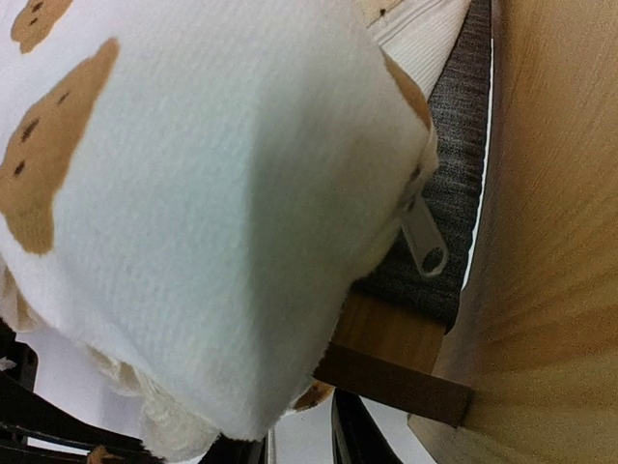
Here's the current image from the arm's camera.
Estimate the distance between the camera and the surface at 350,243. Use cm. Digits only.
6.0
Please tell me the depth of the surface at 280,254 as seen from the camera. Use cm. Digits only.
5.4
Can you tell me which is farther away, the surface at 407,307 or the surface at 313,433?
surface at 313,433
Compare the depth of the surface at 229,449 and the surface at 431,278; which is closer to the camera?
surface at 229,449
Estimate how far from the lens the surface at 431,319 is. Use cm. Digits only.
7.9
